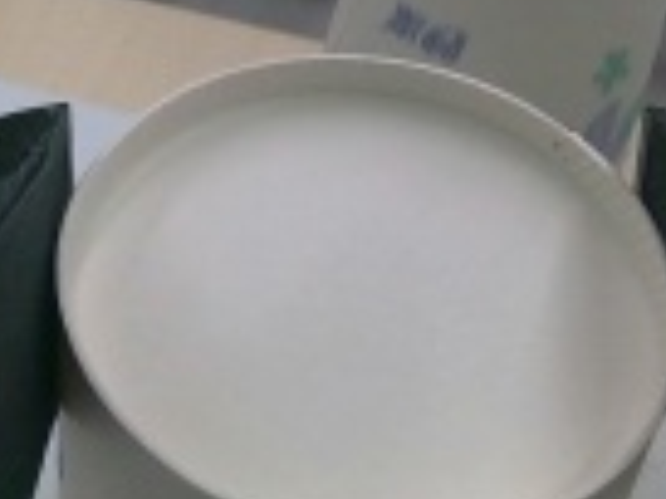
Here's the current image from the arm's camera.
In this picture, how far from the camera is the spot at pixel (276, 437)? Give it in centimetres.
about 8 centimeters
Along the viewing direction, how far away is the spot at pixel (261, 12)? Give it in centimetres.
about 168 centimeters
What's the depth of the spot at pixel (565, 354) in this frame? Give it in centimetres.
about 9 centimeters
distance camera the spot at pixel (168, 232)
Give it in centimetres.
about 9 centimeters
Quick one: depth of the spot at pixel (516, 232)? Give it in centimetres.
about 10 centimeters
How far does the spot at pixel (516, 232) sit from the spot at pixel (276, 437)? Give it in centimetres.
about 3 centimeters
